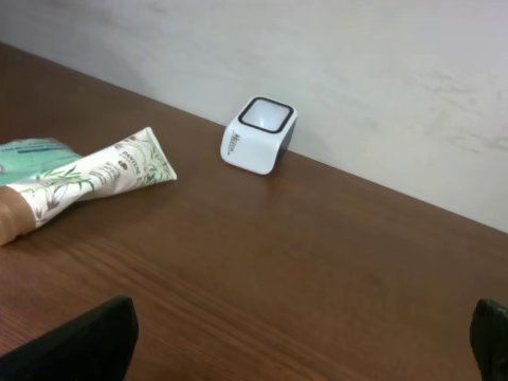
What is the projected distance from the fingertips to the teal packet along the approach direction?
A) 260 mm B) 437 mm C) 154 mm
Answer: A) 260 mm
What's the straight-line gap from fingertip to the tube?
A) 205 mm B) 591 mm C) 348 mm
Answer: C) 348 mm
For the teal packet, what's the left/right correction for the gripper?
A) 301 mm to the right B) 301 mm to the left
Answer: B) 301 mm to the left
